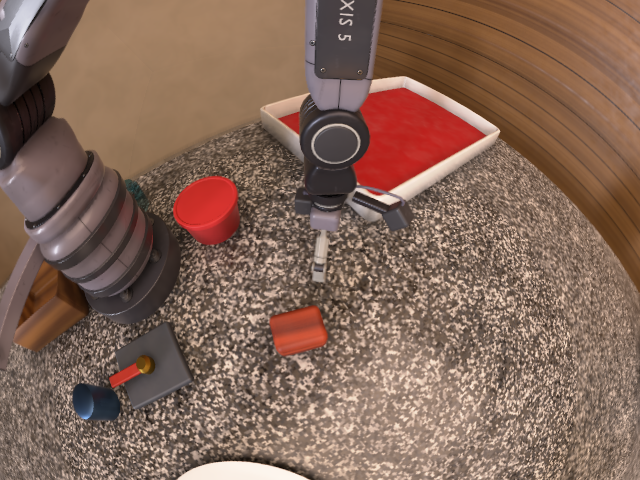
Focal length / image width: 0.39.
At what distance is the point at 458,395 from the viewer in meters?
0.264

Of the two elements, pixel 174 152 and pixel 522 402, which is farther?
pixel 174 152

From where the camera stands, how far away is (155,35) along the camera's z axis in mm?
1169

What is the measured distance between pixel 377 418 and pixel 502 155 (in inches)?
30.67

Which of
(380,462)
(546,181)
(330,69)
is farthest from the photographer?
(546,181)

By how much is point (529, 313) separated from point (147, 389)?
24.96 inches

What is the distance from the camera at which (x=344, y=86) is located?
0.496 ft

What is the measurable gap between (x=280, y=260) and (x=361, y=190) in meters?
0.171

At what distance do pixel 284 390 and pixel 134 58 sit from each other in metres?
2.356

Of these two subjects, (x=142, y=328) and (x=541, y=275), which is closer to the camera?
(x=142, y=328)

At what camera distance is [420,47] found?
134.3 centimetres

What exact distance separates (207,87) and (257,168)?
202.5cm

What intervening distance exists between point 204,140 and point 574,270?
2.781 metres

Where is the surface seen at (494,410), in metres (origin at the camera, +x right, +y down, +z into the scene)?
(0.260, 0.254, 0.242)

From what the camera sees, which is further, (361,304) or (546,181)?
(546,181)

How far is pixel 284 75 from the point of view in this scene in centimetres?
219.8

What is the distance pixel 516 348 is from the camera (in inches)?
11.56

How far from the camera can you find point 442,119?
64.5cm

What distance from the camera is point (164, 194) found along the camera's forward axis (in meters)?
0.469

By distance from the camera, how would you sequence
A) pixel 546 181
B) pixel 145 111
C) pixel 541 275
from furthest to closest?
1. pixel 145 111
2. pixel 546 181
3. pixel 541 275

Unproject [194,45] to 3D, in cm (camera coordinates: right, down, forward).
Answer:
(-105.5, -163.5, 144.6)

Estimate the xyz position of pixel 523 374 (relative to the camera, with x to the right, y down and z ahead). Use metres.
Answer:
(0.333, 0.220, 0.267)

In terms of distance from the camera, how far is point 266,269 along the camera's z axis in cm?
37.6
